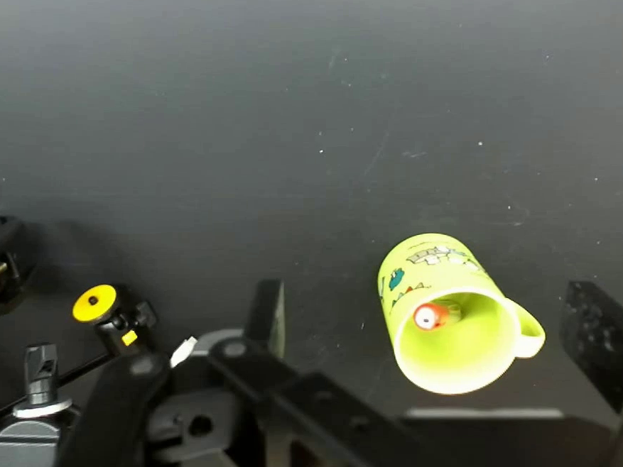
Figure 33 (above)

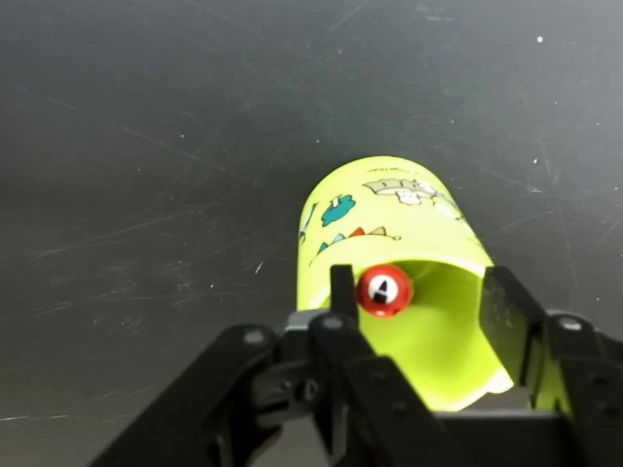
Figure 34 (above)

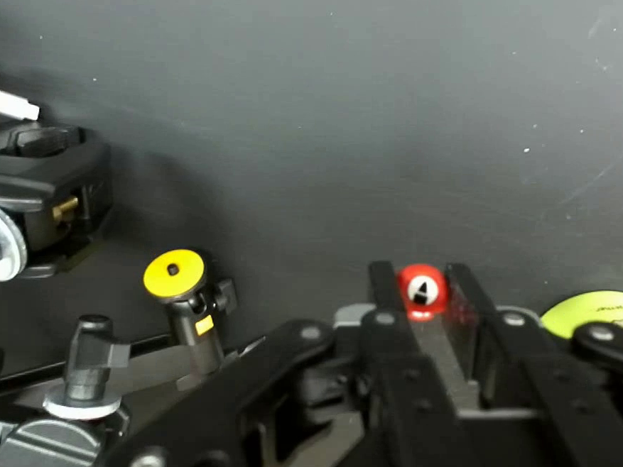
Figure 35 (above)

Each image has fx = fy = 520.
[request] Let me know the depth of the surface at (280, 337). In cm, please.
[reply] 11.9 cm
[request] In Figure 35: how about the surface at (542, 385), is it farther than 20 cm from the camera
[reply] no
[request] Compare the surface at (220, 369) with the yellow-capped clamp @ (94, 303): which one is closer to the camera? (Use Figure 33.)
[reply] the surface at (220, 369)
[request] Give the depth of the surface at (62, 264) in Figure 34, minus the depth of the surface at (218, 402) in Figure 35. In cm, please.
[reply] 19.4 cm
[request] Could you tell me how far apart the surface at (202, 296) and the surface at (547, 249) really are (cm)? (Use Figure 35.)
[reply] 20.5 cm
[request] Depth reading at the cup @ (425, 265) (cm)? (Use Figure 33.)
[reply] 37.0 cm
